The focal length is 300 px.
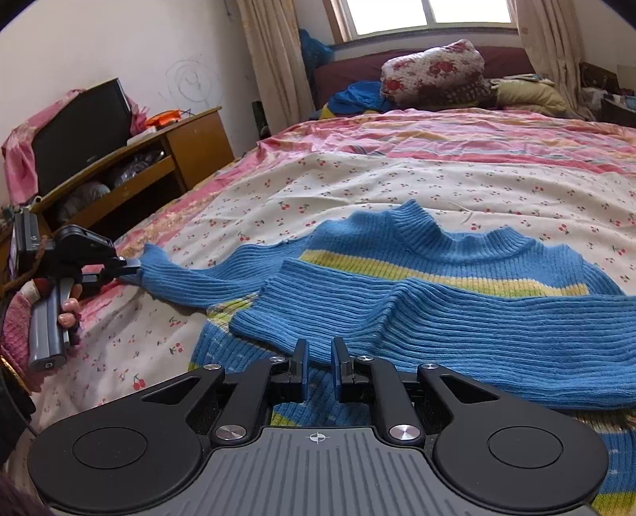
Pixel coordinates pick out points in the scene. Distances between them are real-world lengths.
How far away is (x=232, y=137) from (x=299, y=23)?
3.731ft

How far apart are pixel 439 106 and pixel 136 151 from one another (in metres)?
1.471

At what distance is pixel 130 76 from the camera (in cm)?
121.5

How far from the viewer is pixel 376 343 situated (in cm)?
17.3

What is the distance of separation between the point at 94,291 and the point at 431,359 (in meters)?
0.402

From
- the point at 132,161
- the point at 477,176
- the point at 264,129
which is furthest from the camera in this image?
the point at 264,129

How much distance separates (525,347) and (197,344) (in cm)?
23.9

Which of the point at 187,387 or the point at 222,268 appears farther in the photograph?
the point at 222,268

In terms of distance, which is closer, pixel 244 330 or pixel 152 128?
pixel 244 330

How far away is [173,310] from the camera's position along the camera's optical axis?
303 millimetres

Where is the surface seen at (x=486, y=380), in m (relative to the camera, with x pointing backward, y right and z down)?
(-0.140, 0.094, 0.060)

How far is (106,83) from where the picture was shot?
1.015 meters

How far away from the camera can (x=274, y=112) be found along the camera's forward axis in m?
2.009

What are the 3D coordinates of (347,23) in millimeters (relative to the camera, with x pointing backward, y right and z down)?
(-1718, 227, -1995)

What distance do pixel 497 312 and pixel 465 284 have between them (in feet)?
0.151

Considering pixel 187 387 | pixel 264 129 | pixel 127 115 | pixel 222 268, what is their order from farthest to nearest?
1. pixel 264 129
2. pixel 127 115
3. pixel 222 268
4. pixel 187 387

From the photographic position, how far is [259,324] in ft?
0.707

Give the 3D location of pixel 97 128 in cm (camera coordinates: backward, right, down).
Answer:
(-104.7, -111.6, -73.6)

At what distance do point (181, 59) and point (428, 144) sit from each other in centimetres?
192.1

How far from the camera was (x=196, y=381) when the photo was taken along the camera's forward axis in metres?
0.077

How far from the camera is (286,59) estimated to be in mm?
1770

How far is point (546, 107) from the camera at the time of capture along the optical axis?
956 mm

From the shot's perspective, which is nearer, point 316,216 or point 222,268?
point 222,268
